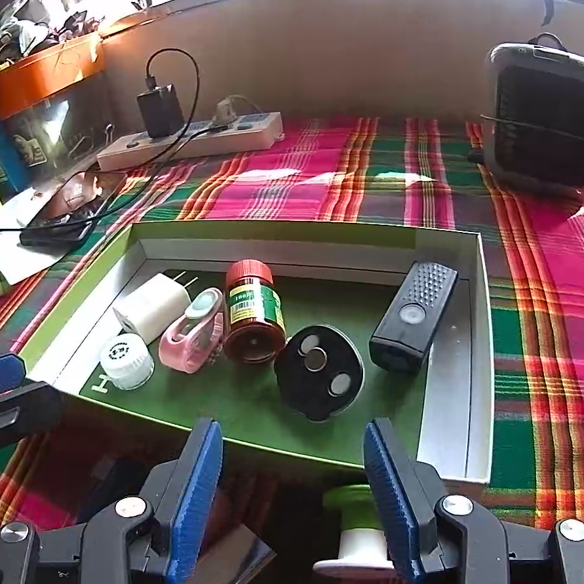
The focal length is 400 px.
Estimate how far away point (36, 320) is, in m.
0.278
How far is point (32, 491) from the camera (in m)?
0.173
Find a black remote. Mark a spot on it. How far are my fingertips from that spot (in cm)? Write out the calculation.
Where the fingertips would meet: at (293, 439), depth ≈ 12.9 cm
Black remote: at (402, 339), depth ≈ 18.0 cm
Forward = object depth - fingertip depth = 18.0 - 12.9 = 5.1 cm
Right of the fingertips ≈ 5.1 cm
Down from the fingertips ≈ -3.1 cm
Straight-line distance = sqrt(forward^2 + right^2 + down^2) = sqrt(5.1^2 + 5.1^2 + (-3.1)^2) = 7.9 cm
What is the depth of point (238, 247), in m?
0.266
